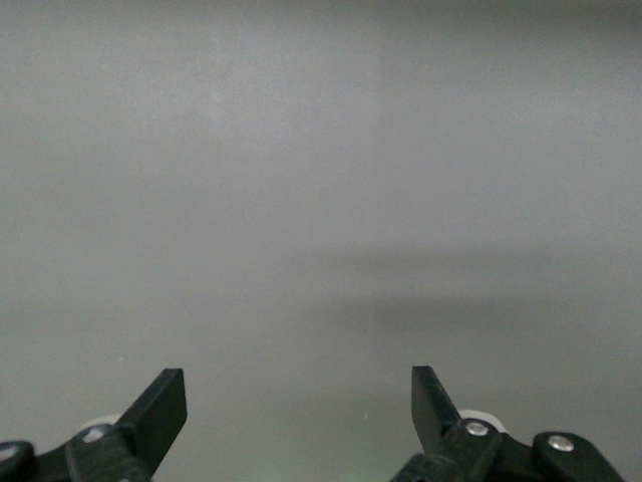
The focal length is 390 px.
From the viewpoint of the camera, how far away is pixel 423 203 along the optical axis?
1.768 ft

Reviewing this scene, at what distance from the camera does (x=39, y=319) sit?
0.575 metres

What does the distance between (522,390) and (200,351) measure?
0.500m

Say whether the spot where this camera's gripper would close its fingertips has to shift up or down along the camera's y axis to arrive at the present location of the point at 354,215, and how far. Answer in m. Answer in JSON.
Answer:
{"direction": "up", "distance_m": 0.104}

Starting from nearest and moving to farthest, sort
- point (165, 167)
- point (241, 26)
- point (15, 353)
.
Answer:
point (241, 26)
point (165, 167)
point (15, 353)

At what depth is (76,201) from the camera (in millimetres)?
537

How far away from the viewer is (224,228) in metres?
0.546

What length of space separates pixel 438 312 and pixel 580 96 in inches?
13.63

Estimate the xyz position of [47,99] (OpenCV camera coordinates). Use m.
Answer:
(-0.365, -0.192, 0.509)

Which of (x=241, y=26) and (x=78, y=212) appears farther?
(x=78, y=212)

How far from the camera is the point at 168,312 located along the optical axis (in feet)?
1.880

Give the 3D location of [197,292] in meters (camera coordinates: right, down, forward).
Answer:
(-0.185, 0.069, 0.566)

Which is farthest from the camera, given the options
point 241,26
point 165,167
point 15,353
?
point 15,353

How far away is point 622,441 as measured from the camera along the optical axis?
2.032ft

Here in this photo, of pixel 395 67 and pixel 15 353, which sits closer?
pixel 395 67

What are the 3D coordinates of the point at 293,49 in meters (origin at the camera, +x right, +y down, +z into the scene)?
(-0.039, -0.251, 0.496)

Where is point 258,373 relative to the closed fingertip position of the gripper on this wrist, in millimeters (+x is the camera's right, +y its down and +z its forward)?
(-90, 133, 430)

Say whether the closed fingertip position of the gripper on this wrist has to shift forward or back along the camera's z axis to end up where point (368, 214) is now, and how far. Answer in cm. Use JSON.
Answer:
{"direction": "forward", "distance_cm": 37.8}

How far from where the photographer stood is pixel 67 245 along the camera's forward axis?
55.1 centimetres

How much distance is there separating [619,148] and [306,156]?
42.5 centimetres

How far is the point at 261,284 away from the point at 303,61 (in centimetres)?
30.7

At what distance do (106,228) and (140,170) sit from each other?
98mm

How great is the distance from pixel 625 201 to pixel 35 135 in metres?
0.814

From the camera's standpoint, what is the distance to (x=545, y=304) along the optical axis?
57.1 cm

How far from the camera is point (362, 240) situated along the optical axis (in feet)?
1.804

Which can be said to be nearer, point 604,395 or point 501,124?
point 501,124

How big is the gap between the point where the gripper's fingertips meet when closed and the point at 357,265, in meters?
0.399
